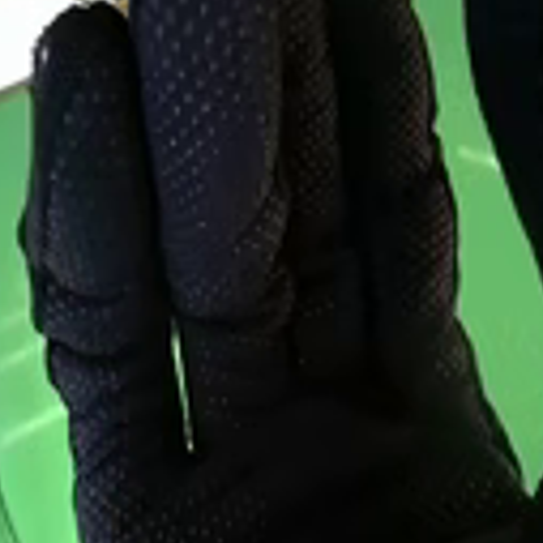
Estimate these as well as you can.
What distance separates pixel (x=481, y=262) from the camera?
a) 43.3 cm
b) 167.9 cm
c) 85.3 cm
c)
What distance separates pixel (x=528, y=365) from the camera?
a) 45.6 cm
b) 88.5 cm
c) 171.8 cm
b)
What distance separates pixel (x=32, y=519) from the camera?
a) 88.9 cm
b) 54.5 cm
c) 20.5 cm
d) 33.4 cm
a)
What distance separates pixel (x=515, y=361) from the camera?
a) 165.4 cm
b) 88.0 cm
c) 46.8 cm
b)
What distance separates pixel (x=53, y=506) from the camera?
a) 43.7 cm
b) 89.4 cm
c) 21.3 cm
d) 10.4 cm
b)
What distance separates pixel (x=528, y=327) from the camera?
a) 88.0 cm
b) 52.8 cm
a)
